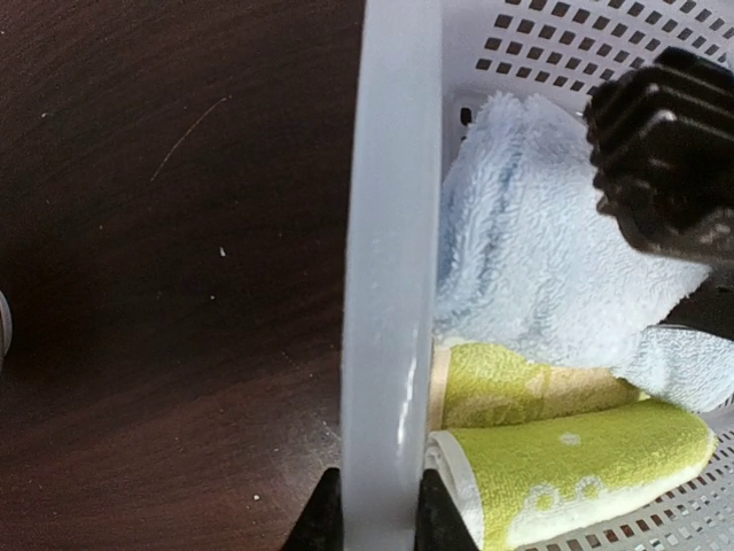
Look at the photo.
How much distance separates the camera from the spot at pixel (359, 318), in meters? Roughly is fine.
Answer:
approx. 0.07 m
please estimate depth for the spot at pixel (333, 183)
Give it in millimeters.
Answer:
approx. 173 mm
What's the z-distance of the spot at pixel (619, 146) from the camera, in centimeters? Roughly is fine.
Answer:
approx. 5 cm
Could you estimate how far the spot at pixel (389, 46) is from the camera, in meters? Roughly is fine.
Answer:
approx. 0.07 m
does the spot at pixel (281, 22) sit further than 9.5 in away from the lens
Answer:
no
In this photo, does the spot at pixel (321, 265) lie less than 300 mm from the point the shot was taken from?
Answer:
yes
